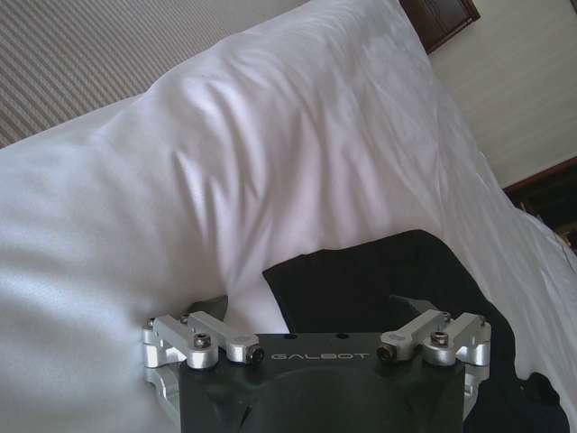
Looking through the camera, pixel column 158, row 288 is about 152 millimeters away.
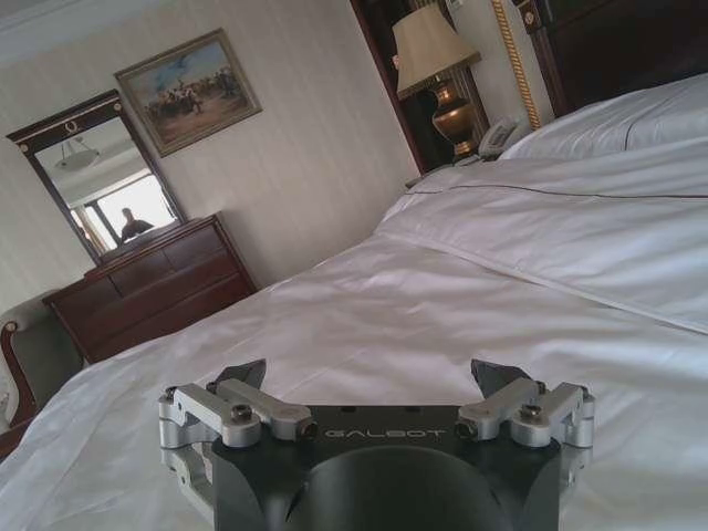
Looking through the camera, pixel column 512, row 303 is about 639 millimeters away.
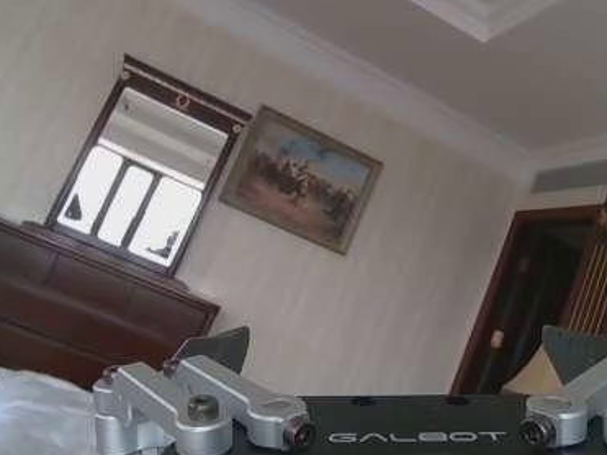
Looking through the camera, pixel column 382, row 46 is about 3473 millimeters away.
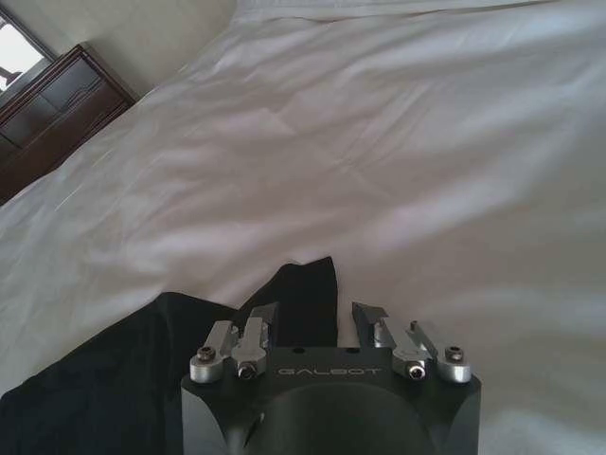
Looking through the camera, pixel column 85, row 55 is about 2314 millimeters away.
